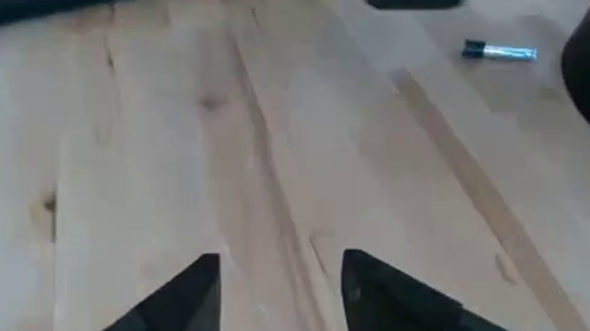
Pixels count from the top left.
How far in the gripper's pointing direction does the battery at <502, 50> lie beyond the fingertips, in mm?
215
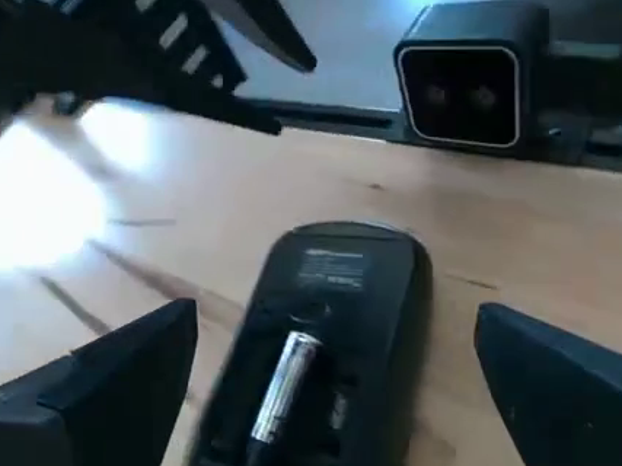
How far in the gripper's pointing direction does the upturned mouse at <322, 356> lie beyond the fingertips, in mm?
25
